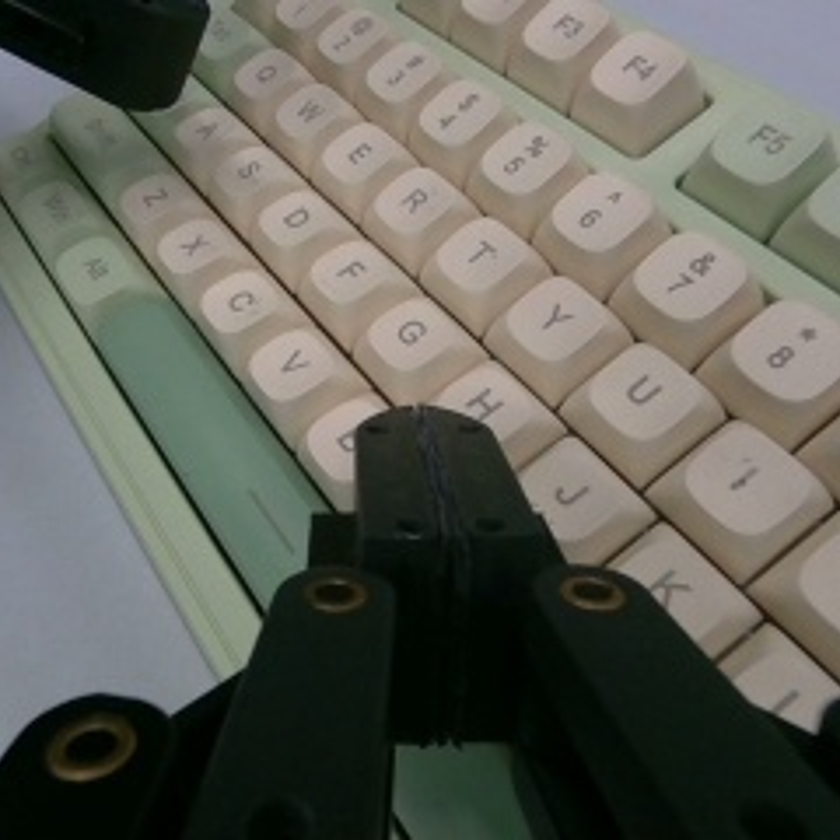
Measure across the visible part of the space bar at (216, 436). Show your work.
Actual size ≈ 1.7 cm
Edges: (171, 467), (253, 412)
Size in the image = sqrt((253 - 171)^2 + (467 - 412)^2) = 99 px
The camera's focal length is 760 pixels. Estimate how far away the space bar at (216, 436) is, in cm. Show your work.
Distance = focal length * actual size / size in the image = 760 * 1.7 / 99 = 13.1 cm
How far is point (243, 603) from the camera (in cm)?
11.9
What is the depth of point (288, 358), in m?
0.134
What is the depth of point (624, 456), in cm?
11.4
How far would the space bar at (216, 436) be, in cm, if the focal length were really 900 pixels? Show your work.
Distance = focal length * actual size / size in the image = 900 * 1.7 / 99 = 15.5 cm
